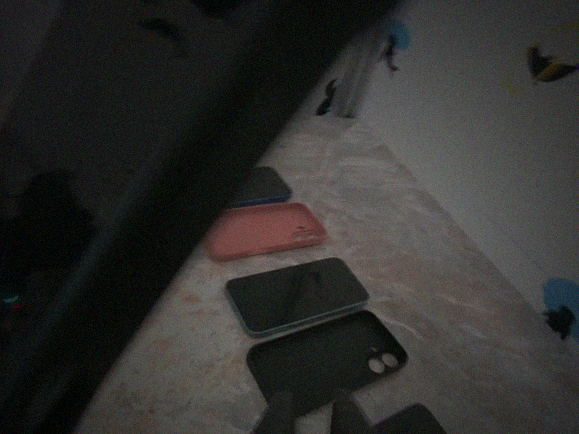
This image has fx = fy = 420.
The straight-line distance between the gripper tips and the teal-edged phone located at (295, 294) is thirty-four centimetres.
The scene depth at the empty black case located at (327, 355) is forty centimetres.
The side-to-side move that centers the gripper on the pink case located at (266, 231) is five centimetres left.
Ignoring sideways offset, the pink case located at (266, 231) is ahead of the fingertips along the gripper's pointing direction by thirty-nine centimetres.
